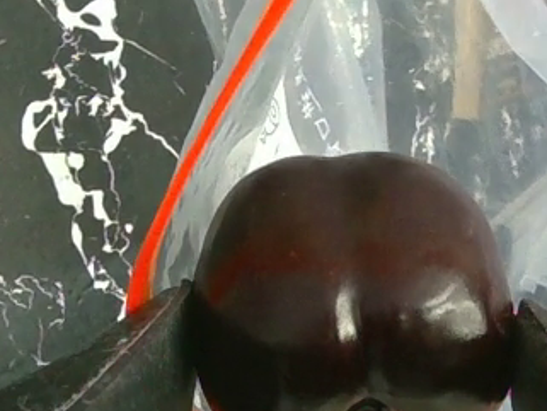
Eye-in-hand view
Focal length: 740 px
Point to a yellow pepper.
Yellow pepper not found
Point to the dark brown toy fruit, then give the depth in mm.
(351, 282), 120 mm
